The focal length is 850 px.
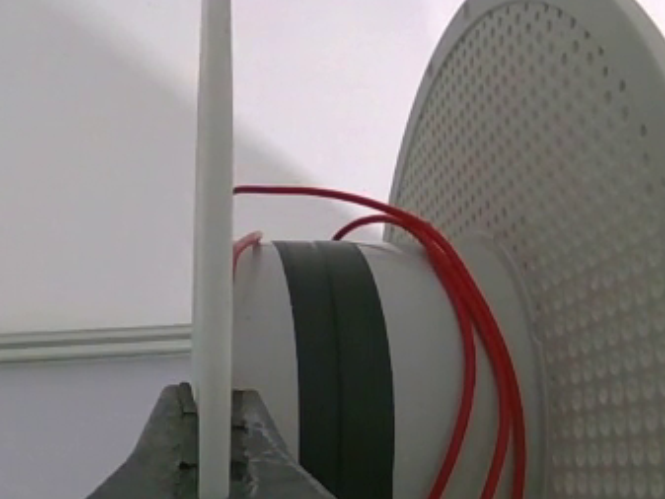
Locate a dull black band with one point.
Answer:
(352, 405)

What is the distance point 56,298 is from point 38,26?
0.376 m

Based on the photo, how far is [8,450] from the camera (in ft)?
2.989

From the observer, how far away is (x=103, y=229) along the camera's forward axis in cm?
84.9

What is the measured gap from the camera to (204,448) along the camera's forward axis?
0.099m

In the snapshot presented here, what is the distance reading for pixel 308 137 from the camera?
81.1 centimetres

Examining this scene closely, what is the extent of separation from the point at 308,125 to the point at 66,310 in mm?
371

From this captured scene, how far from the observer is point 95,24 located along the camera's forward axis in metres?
0.650

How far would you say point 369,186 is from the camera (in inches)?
35.14

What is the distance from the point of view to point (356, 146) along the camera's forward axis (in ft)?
2.750

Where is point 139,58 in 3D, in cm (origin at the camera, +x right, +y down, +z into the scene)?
(-15.8, -15.5, 68.6)

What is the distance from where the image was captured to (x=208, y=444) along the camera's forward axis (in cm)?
9.9

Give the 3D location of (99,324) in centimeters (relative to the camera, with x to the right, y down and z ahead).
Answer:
(-27.9, 8.9, 98.6)
